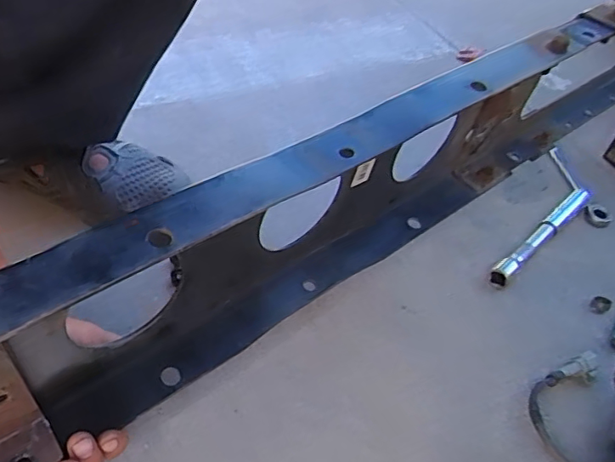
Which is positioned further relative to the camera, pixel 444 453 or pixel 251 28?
pixel 251 28

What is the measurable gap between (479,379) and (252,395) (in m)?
0.190

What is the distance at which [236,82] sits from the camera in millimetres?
734

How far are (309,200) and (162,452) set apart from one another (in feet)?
0.709

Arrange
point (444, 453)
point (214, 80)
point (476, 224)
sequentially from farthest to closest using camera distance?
point (214, 80) > point (476, 224) > point (444, 453)

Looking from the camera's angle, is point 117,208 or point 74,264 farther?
point 117,208

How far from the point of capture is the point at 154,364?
37.1 centimetres

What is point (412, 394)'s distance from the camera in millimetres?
442

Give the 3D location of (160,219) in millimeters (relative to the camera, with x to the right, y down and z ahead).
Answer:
(-76, -6, 277)

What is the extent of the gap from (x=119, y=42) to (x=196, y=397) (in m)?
0.265

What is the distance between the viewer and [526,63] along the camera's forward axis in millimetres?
451

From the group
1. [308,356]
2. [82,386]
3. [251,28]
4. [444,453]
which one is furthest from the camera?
[251,28]

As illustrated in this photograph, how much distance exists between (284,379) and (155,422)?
107mm

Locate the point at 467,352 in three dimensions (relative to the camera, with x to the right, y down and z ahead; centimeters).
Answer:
(13.8, 10.6, 47.7)

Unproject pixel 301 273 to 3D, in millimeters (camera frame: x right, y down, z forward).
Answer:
(-6, 35, 443)

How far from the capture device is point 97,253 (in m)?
0.255

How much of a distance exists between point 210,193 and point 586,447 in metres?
0.344

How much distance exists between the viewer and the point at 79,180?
1.635ft

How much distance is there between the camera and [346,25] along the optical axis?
0.878m

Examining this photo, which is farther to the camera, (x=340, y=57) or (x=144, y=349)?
(x=340, y=57)

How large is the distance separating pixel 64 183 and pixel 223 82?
29.6cm

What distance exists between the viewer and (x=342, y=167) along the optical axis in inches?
13.50

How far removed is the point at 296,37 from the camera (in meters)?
0.830
